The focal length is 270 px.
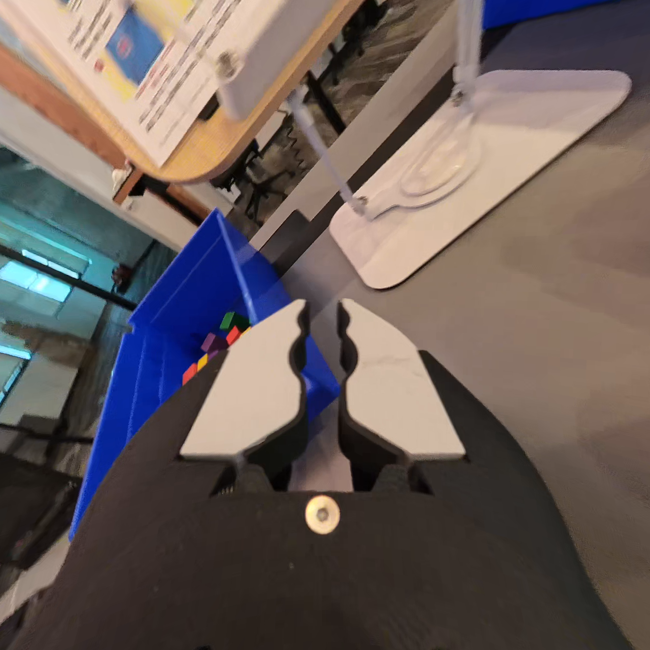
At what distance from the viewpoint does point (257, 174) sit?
3664 millimetres

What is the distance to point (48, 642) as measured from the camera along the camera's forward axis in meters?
0.04

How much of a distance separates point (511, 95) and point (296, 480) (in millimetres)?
383

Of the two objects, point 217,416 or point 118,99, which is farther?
point 118,99

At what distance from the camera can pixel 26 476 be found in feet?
2.42

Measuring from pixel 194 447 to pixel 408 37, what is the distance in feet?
12.17

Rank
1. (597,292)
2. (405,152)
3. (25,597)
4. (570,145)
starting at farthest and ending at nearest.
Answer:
(25,597)
(405,152)
(570,145)
(597,292)

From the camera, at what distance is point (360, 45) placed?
10.097 feet

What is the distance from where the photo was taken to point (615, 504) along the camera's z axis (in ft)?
0.37

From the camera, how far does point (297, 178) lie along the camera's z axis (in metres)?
2.71

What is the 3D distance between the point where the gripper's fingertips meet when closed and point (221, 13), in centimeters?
17.1

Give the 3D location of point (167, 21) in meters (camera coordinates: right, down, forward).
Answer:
(-0.090, -0.174, 0.156)

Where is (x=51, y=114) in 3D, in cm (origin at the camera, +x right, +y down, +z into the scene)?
(-173.9, -133.8, 173.7)

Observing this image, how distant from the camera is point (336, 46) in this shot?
3.43 m

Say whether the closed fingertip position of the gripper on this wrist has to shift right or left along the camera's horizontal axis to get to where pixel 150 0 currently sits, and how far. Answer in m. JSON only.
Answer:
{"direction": "left", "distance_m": 0.100}

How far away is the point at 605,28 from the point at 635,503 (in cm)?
34.2

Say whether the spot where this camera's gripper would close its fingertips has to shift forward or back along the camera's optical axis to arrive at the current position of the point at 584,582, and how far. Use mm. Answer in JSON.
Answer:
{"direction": "back", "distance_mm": 98}

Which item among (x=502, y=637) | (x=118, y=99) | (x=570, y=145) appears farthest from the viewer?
(x=570, y=145)

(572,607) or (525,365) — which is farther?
(525,365)

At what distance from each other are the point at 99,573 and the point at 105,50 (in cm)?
25.8

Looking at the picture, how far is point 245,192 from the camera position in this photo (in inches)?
143.73

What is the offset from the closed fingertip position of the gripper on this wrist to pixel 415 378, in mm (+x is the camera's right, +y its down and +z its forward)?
(28, 27, -60)

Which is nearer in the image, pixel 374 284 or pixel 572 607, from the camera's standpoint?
pixel 572 607

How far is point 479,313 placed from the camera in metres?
0.18

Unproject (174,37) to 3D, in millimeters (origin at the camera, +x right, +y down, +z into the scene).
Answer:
(-87, -165, 156)

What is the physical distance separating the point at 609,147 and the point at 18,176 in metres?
6.36

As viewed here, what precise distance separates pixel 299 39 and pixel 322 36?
1.3 centimetres
